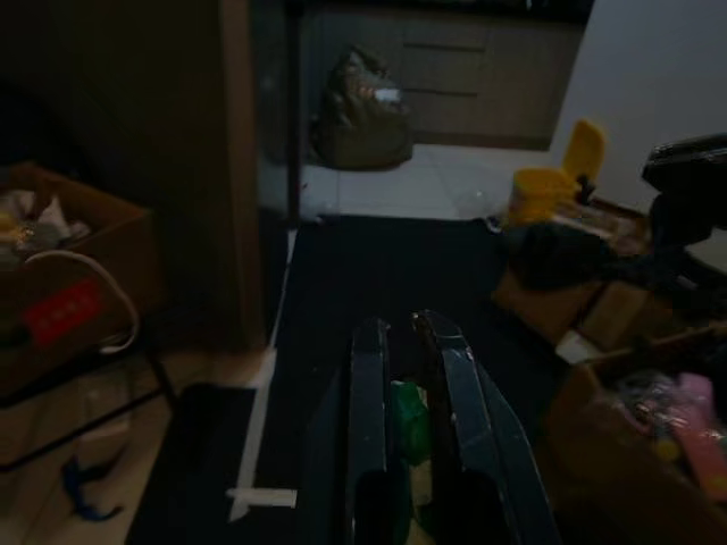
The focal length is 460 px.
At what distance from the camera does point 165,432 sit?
95.7 centimetres

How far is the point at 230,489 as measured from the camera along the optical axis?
2.829 ft

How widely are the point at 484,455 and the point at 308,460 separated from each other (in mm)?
26

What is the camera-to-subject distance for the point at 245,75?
2.682 ft

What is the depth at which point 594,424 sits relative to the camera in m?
0.759

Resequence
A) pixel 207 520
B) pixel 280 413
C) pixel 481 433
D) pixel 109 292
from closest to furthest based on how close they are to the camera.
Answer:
pixel 481 433 < pixel 109 292 < pixel 207 520 < pixel 280 413

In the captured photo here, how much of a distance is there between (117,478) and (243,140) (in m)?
0.691

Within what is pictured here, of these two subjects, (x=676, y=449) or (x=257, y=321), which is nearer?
(x=676, y=449)

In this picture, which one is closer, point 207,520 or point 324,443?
point 324,443

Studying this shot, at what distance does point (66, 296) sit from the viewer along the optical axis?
0.602m

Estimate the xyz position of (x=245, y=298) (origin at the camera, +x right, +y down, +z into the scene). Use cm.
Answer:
(-28.0, 6.4, 106.5)

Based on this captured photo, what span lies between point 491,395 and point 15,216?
29.73 inches

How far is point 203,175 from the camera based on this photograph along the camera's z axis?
908 millimetres

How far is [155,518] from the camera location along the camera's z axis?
81.7cm

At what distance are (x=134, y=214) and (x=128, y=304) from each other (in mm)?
162

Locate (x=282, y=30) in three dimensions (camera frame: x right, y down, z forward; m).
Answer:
(-0.202, -0.574, 1.093)

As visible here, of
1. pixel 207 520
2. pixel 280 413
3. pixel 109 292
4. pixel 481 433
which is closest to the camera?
pixel 481 433

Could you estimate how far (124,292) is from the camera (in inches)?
26.85

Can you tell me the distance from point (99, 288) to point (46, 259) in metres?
0.091

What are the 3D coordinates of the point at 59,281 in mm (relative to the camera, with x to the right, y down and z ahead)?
(-393, 14, 585)

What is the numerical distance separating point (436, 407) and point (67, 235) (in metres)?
0.735

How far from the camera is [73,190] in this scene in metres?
0.766
